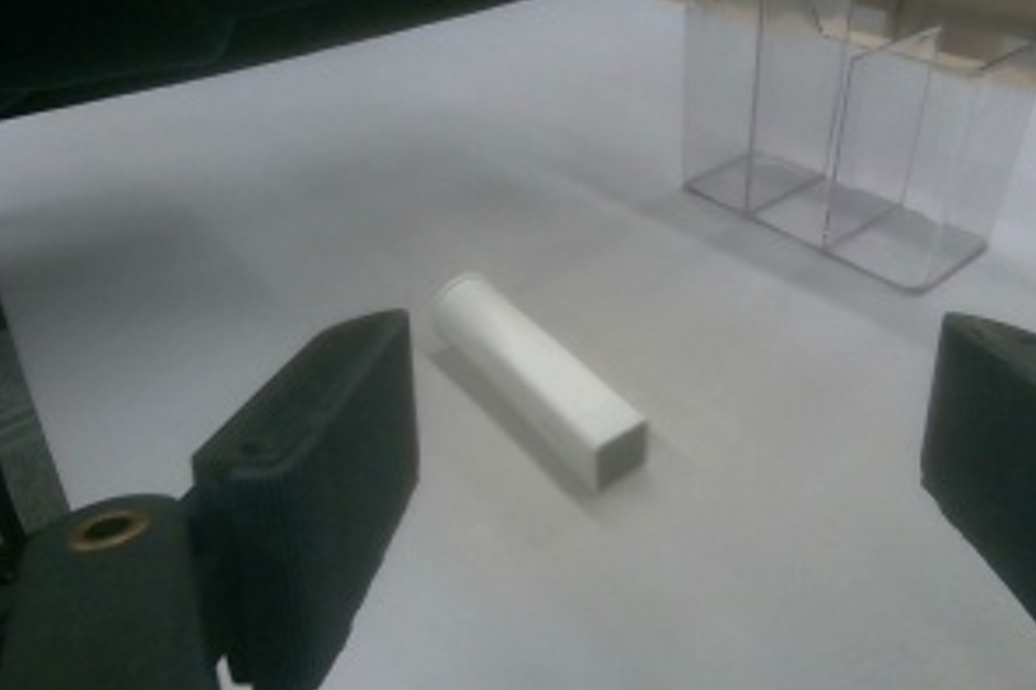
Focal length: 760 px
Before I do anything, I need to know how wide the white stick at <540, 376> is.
Around 2.4 cm across.

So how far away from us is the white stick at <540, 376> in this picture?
It's 22.5 cm away.

